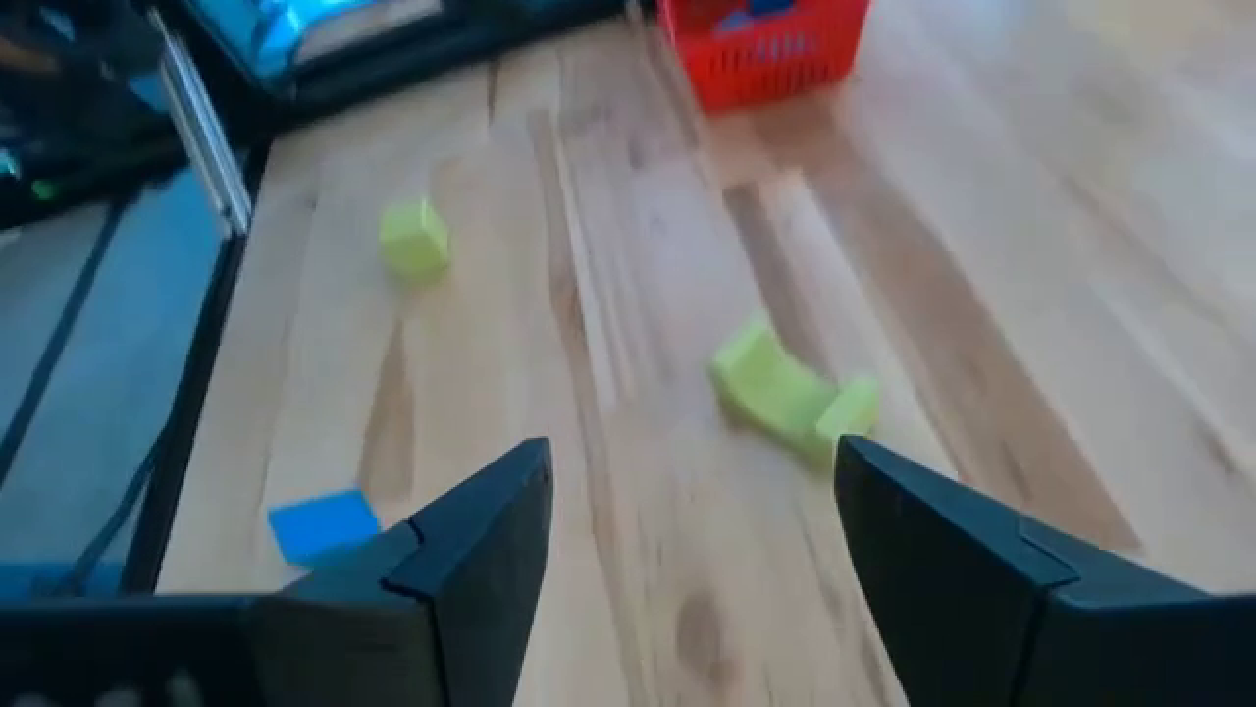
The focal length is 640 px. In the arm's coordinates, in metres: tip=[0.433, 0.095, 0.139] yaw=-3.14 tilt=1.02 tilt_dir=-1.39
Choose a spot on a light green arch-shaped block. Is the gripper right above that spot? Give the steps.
Light green arch-shaped block: at (789, 393)
Going straight down, the gripper lands at: (783, 645)
Gap right in the image ≈ 0.016 m
Gap up in the image ≈ 0.092 m
Image right, in the arm's axes = (cos(yaw), sin(yaw)) = (cos(-3.14), sin(-3.14)) = (-1.000, -0.002)
Image up, in the arm's axes = (-sin(yaw), cos(yaw)) = (0.002, -1.000)
Move = gap right × image right + gap up × image up = 0.016 × (-1.000, -0.002) + 0.092 × (0.002, -1.000) = (-0.016, -0.092) m
New position = tip + move = (0.433, 0.095) + (-0.016, -0.092) = (0.417, 0.003) m
Distance to move = √((-0.016)² + (-0.092)²) = 0.093 m
Lined up (within 0.02 m)? 0.093 ≥ 0.02, so no
